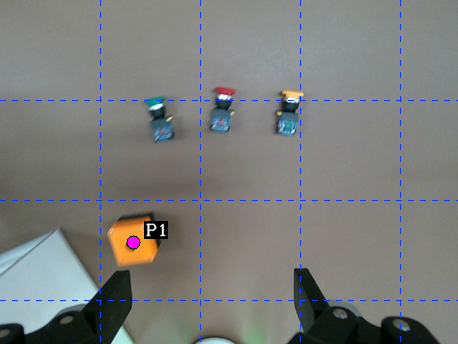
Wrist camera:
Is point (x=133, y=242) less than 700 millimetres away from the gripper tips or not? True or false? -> True.
